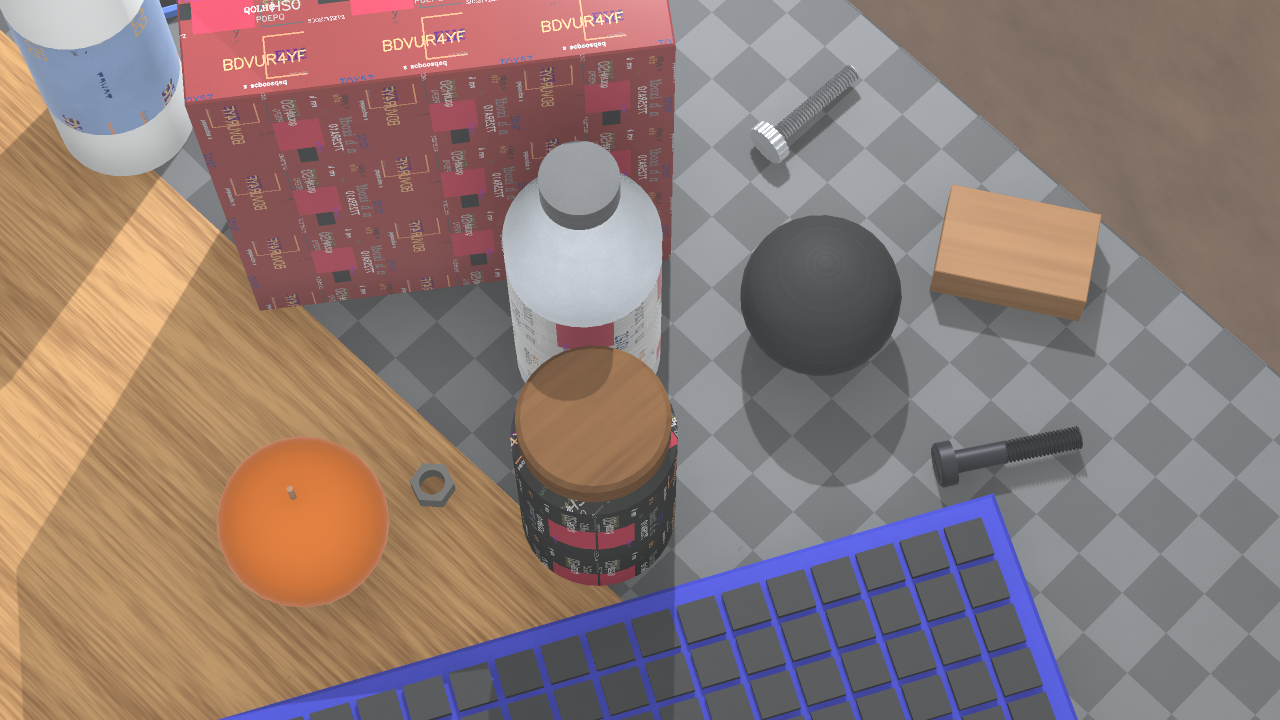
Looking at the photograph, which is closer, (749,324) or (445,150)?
(445,150)

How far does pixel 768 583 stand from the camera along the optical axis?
102.4cm

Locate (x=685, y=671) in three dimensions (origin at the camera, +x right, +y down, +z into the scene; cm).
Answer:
(1.8, 12.4, 101.0)

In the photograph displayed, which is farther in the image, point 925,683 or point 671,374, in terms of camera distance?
point 671,374

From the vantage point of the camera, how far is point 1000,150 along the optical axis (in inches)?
43.85

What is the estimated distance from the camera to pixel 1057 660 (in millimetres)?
1029

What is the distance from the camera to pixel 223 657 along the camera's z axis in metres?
1.029

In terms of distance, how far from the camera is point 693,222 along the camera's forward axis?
3.613ft

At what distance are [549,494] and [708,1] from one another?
11.57 inches

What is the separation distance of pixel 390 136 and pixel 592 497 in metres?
0.155

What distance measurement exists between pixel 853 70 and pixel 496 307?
0.621ft

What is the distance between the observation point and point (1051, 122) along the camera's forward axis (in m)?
1.527

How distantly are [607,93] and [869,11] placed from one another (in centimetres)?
69.9

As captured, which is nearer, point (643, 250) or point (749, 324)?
point (643, 250)

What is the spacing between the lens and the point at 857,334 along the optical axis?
1026 mm

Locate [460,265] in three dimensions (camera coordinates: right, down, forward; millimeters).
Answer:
(-76, -40, 1069)

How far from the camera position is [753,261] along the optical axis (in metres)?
1.041
